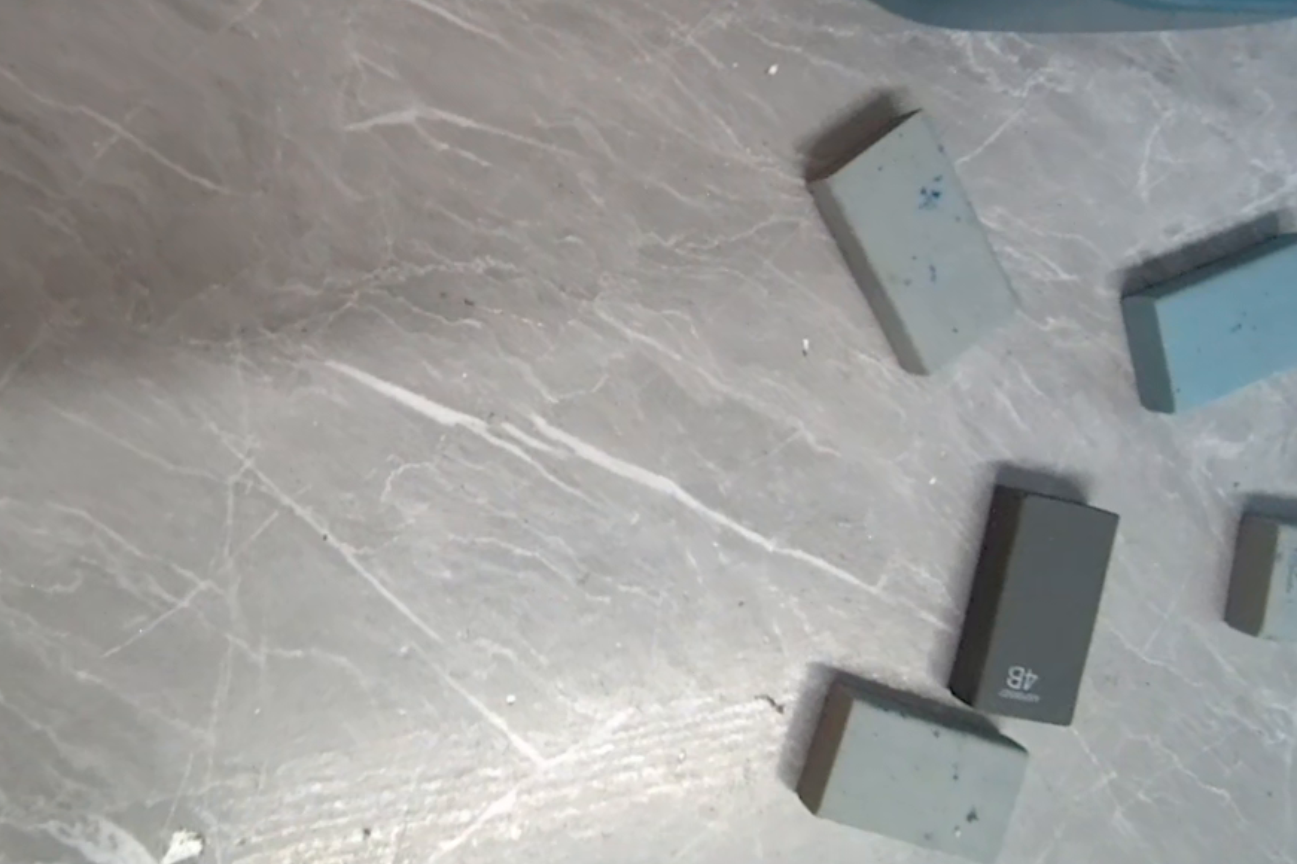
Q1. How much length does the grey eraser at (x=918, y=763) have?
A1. I'd guess 4.6 centimeters.

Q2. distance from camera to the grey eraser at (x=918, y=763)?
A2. I'd estimate 20.9 centimeters.

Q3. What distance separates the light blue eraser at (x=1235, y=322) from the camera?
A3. About 21.5 centimeters from the camera.

